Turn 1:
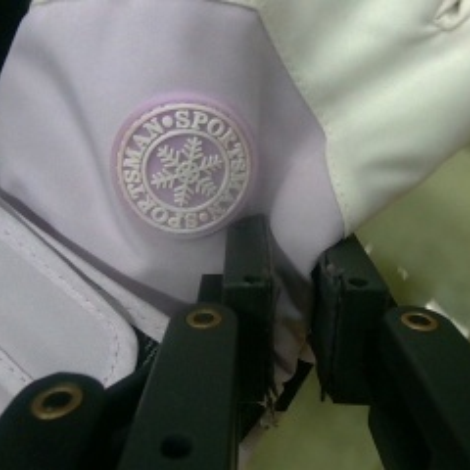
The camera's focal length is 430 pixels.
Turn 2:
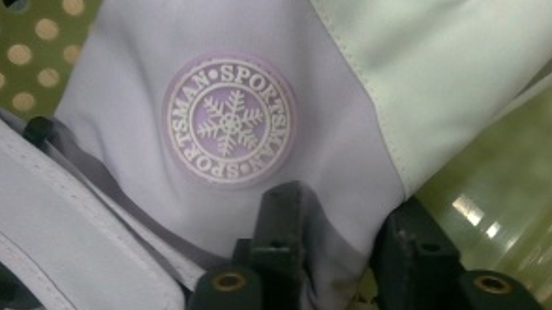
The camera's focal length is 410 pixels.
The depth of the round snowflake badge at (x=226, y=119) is nine centimetres.
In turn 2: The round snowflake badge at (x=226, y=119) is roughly three centimetres across.
